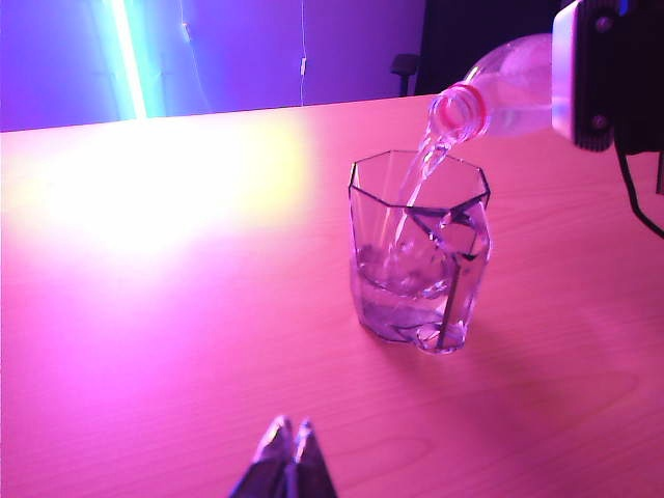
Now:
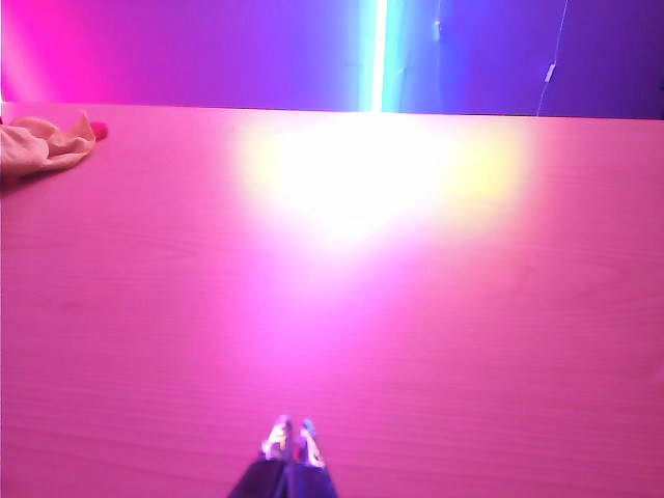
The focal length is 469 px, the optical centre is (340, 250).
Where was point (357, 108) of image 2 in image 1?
[119, 117]
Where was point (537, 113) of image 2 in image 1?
[302, 103]
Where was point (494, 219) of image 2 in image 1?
[223, 211]
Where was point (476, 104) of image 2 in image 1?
[244, 101]
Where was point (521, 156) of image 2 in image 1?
[253, 147]
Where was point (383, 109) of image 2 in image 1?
[148, 115]
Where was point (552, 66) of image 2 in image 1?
[304, 60]
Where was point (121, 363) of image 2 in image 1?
out of view
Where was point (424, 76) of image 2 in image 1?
[184, 78]
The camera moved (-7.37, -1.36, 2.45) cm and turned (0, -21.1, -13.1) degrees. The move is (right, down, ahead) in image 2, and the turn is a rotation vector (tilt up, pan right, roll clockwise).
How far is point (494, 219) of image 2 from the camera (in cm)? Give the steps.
In image 1: (223, 211)
Lens distortion: small
With the camera's turn undone = (223, 211) rotated by (0, 21.1, 13.1) degrees = (409, 206)
Shift in x = 409 − 494 = -85 px
Pixels from centre = 409 − 340 = 69 px
Depth = (focal length × move right − pixels from centre × move ahead) / shift = (469 × (-7.37) − 69 × 2.45) / (-85) = (-3456.53 − 169.05) / (-85) = -3625.58 / (-85) = 42.7 cm
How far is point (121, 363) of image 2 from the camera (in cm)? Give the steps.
In image 1: out of view, so can't triangulate
Depth ≈ 28.9 cm
